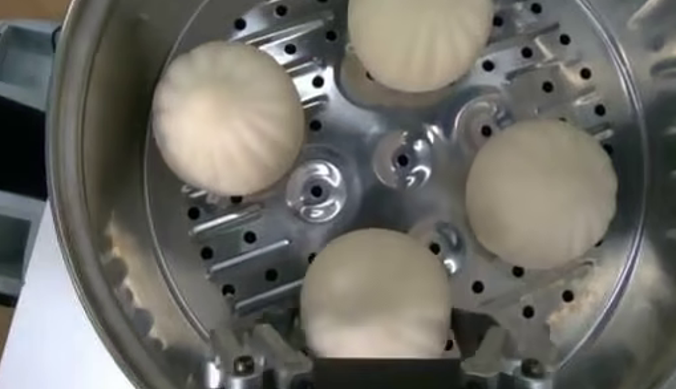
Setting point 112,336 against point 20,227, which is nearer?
point 112,336

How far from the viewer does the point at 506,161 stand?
0.216 meters

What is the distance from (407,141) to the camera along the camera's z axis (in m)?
0.247

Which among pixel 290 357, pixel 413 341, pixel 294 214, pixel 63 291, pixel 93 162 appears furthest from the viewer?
pixel 63 291

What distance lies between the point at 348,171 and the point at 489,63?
0.336 ft

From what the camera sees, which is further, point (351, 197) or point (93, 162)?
point (351, 197)

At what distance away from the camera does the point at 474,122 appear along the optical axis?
0.813 ft

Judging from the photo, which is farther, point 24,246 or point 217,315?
point 24,246

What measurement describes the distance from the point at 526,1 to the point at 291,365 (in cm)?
23.3

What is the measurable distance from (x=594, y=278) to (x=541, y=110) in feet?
0.316

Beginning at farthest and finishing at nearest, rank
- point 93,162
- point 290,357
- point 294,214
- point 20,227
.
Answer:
1. point 20,227
2. point 294,214
3. point 93,162
4. point 290,357

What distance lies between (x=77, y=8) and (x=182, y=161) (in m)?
0.071

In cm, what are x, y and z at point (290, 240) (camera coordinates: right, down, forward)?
(-2.6, 2.6, 24.1)

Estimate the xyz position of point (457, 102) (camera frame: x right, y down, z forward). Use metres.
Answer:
(0.068, -0.052, 0.249)

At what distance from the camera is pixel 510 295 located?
0.804 feet

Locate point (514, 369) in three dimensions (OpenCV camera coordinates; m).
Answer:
(0.063, 0.063, 0.151)

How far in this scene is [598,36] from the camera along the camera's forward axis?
0.237 meters

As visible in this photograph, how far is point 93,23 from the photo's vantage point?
18.5 cm

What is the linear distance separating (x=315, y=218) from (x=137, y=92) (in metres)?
0.110

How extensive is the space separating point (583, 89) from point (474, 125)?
63 millimetres

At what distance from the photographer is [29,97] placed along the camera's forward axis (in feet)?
3.031

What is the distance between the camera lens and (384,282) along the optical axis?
0.735ft

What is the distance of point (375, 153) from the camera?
0.247 m
